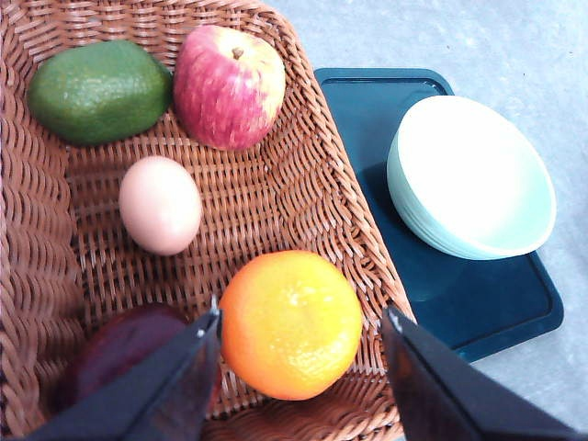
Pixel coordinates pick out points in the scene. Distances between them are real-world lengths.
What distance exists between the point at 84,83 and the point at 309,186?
14.4 cm

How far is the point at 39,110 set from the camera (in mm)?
231

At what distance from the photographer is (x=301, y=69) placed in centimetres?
29.2

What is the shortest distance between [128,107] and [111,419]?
0.21 meters

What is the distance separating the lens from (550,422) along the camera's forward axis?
72 mm

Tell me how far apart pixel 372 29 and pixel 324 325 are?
35.8cm

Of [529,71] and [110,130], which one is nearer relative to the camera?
[110,130]

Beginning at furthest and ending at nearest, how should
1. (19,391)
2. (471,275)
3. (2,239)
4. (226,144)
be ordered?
1. (471,275)
2. (226,144)
3. (2,239)
4. (19,391)

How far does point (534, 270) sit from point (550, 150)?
0.549ft

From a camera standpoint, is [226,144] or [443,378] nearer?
[443,378]

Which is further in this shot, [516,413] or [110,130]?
[110,130]

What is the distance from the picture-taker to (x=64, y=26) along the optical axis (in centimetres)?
26.4

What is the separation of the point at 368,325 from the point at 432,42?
0.37 metres

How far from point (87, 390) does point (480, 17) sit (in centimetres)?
58.5

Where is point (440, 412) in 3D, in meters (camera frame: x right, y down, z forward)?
(0.027, 0.039, 0.084)

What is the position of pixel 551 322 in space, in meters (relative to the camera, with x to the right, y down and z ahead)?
(0.204, 0.085, 0.348)

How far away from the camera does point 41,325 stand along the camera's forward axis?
189 mm

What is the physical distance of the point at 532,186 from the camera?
1.147 feet

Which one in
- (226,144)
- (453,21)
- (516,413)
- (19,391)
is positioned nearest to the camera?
(516,413)

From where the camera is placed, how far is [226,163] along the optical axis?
0.983ft

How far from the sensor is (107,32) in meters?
0.28

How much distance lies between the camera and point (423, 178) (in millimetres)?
364

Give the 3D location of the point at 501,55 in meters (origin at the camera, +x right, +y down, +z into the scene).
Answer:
(0.240, -0.202, 0.516)
